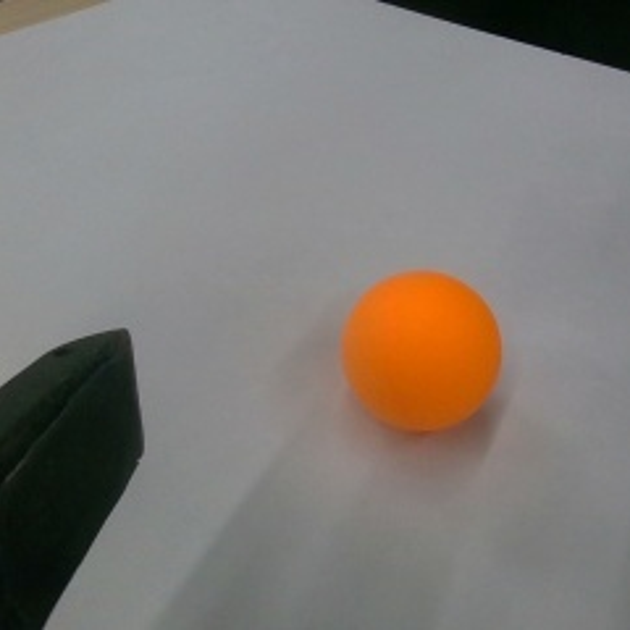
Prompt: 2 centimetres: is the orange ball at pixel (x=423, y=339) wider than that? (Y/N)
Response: Y.

